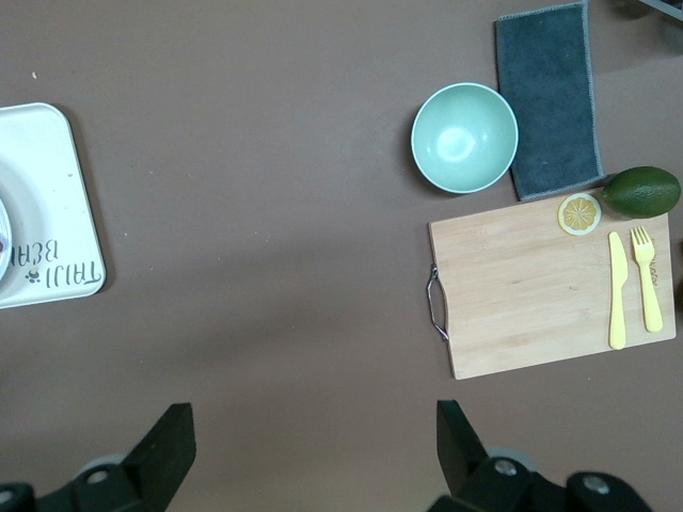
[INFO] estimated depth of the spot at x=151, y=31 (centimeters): 53.6
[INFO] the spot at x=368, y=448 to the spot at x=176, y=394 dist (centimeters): 30.2
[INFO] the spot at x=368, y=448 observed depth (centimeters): 63.0
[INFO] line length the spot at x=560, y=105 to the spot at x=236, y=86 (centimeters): 43.6
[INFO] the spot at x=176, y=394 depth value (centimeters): 61.5
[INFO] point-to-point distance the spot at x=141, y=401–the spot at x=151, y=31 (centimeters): 52.3
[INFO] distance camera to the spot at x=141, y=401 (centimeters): 61.7
